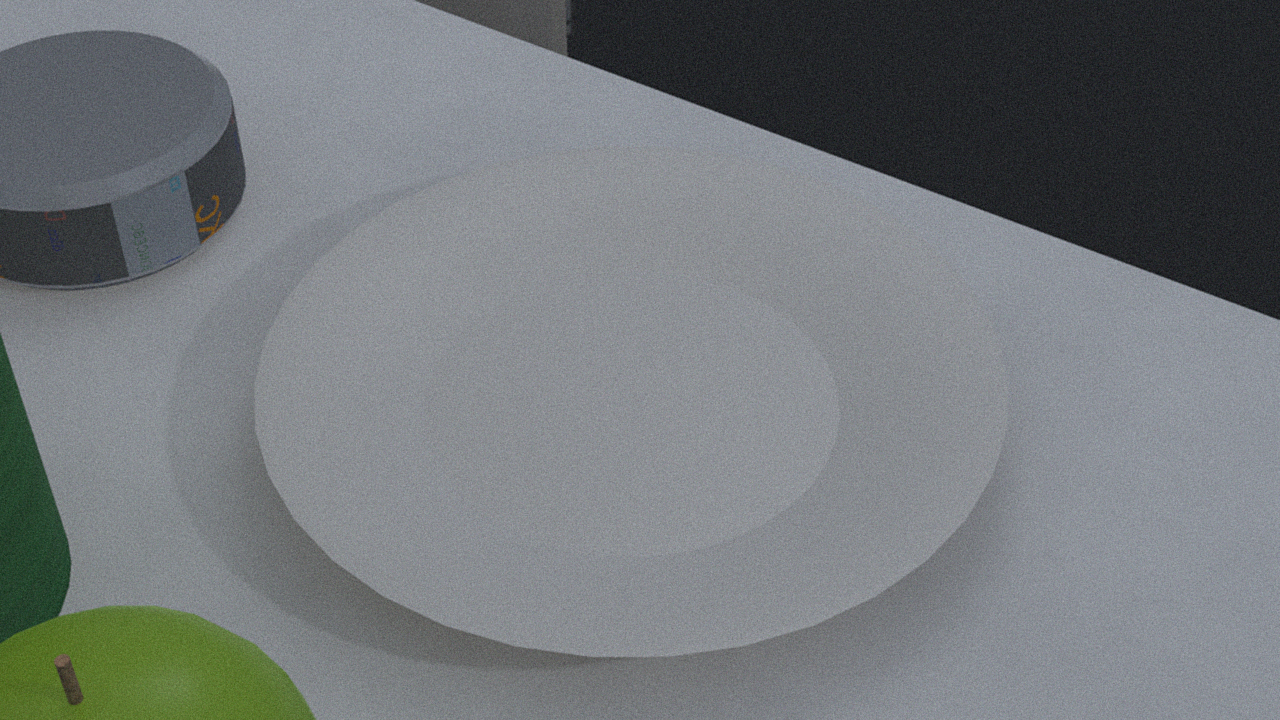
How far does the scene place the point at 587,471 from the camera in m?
0.423

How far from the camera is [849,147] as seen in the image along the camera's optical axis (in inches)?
66.77

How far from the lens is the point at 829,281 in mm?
466

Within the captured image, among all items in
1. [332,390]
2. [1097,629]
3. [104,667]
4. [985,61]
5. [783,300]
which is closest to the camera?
[104,667]

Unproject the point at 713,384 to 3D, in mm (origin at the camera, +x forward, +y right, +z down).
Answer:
(445, 19, 6)

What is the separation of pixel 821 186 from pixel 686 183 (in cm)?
3.8

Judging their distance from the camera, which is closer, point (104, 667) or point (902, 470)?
point (104, 667)

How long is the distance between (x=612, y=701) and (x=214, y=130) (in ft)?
0.667

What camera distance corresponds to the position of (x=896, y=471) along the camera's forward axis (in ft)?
1.352

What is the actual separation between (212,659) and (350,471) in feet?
0.362

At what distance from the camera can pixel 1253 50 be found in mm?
1824

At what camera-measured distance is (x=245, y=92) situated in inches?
21.75

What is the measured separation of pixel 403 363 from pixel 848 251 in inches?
4.81

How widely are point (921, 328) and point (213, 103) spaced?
0.203m

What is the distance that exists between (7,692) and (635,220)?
0.239 metres

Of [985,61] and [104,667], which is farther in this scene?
[985,61]

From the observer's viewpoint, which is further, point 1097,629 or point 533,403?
point 533,403

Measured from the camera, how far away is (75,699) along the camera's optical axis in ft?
0.946

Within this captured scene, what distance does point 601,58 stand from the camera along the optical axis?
181.5 centimetres

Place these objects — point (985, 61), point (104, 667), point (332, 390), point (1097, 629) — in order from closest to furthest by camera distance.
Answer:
point (104, 667)
point (1097, 629)
point (332, 390)
point (985, 61)

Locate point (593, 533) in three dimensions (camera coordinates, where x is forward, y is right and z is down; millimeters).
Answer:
(408, -11, 40)

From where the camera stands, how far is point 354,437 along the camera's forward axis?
421mm

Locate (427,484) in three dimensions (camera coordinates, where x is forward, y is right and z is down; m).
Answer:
(0.416, -0.050, 0.029)
